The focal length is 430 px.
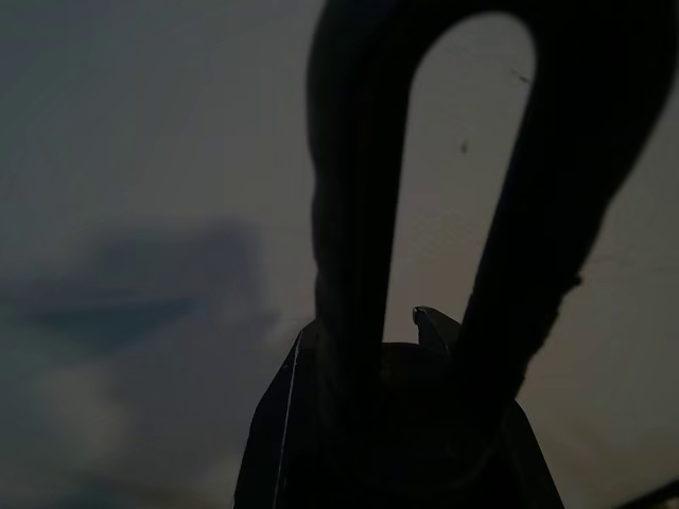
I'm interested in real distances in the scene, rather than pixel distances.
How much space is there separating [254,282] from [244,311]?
0.020m

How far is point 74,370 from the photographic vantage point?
0.759 feet

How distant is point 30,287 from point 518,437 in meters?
0.213

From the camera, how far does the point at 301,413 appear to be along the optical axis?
0.219 ft

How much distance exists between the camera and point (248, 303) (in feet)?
0.702

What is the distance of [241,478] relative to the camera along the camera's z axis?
7.0 cm

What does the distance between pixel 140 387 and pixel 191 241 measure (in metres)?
0.110

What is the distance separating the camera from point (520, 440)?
0.215 feet

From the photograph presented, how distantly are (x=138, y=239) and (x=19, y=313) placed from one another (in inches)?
2.99

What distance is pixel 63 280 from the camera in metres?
0.195

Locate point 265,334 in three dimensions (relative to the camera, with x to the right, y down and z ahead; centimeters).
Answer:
(-3.9, 4.5, 22.8)

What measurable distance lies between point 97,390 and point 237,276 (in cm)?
11.9

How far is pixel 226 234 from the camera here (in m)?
0.189

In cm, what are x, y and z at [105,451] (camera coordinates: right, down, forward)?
(-15.3, 13.1, 27.9)

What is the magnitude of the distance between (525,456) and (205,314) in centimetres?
17.8

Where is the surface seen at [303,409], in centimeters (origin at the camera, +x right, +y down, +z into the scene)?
(-0.6, 2.5, 6.7)

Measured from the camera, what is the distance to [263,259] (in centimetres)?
19.9

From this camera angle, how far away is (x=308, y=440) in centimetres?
6.4
